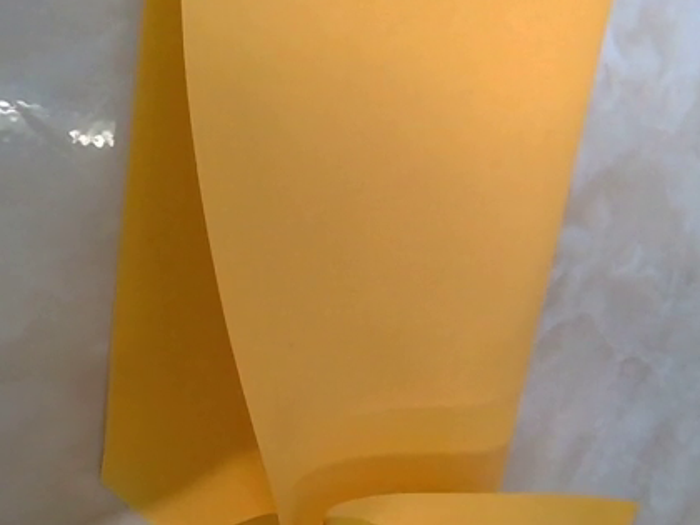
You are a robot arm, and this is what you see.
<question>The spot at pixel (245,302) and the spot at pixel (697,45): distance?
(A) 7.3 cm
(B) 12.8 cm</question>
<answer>B</answer>
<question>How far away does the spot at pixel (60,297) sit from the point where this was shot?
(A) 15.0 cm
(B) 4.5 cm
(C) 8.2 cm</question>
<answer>C</answer>
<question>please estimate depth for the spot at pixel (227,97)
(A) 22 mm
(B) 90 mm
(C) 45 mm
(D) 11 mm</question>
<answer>B</answer>
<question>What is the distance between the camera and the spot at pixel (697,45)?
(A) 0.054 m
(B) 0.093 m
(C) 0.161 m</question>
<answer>C</answer>
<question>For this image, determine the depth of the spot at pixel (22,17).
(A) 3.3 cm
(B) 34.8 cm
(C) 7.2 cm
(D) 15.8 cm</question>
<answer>C</answer>
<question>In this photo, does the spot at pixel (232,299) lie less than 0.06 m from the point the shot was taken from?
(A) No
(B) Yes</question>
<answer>A</answer>
